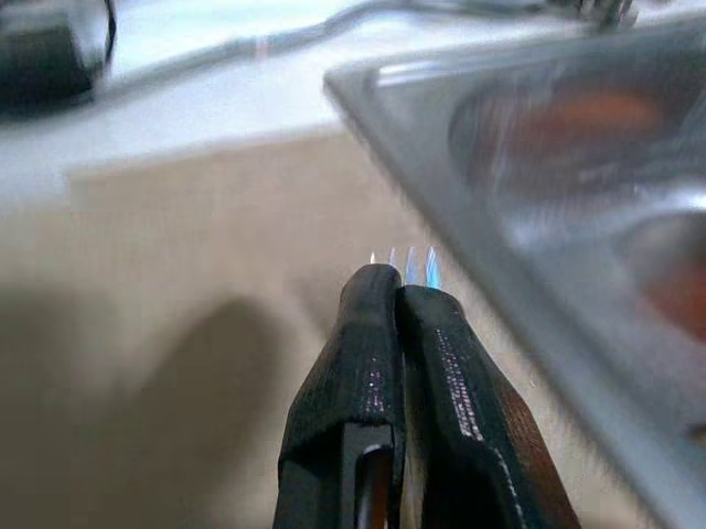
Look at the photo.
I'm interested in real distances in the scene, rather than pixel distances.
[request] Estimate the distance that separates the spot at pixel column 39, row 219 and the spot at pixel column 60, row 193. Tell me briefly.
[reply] It's about 1.9 centimetres.
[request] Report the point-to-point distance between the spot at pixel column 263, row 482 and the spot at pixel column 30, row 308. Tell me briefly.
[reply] Looks like 11.5 centimetres.
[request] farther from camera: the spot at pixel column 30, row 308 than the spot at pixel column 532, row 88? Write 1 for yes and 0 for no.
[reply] 0
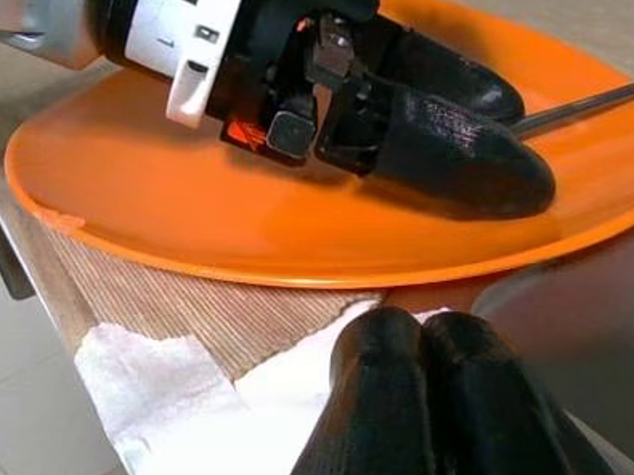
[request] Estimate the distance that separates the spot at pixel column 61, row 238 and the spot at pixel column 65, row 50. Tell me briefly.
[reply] It's about 6.5 centimetres.
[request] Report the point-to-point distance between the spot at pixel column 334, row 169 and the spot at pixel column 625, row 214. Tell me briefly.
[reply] Looks like 10.0 centimetres.
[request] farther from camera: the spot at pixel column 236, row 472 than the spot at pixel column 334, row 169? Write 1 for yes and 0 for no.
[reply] 0
